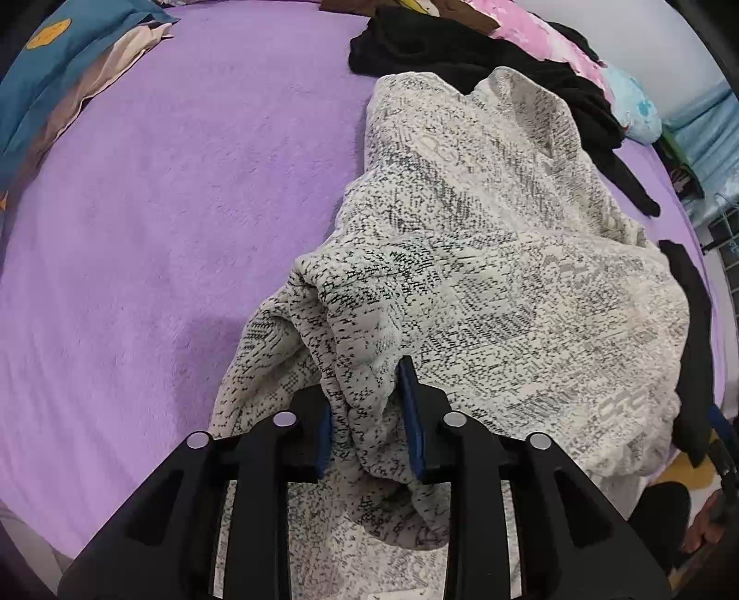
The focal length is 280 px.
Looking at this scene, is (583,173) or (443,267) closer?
(443,267)

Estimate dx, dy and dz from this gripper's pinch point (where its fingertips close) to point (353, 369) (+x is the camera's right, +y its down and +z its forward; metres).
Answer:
(-0.004, -0.011, -0.030)

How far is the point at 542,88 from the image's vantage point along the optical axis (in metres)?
0.223

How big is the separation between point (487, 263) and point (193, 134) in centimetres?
27.8

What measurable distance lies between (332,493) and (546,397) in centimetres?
13.9

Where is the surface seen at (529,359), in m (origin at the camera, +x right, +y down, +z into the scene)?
(0.100, 0.035, 0.154)

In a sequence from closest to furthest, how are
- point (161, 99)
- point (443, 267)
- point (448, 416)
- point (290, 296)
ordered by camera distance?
point (448, 416) < point (290, 296) < point (443, 267) < point (161, 99)

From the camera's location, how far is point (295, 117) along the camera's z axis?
0.779 ft

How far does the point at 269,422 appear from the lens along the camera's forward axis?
0.251 feet

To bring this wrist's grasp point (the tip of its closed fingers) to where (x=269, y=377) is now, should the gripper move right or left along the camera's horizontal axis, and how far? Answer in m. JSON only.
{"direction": "left", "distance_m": 0.042}

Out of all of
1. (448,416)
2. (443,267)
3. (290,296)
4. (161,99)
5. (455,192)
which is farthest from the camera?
(161,99)

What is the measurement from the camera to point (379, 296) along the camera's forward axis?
0.108 meters

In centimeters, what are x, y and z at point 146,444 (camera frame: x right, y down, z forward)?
(-12.9, 8.4, 11.6)

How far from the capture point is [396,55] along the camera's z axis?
282mm

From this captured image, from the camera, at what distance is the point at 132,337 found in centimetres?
13.4

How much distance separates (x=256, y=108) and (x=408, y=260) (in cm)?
24.3

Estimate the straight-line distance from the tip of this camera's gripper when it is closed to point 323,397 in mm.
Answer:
38

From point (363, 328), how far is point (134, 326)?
0.488 ft

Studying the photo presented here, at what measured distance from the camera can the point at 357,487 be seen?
4.28 inches

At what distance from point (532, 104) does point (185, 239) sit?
386 millimetres

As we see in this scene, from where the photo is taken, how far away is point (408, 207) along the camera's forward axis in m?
0.158

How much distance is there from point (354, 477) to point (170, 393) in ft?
0.364

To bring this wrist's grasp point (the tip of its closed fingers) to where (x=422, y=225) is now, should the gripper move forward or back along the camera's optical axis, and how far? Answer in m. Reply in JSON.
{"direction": "forward", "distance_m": 0.029}

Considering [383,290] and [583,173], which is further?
[583,173]

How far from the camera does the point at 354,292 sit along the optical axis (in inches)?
4.05

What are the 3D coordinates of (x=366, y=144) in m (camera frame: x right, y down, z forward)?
(0.000, -0.121, 0.197)
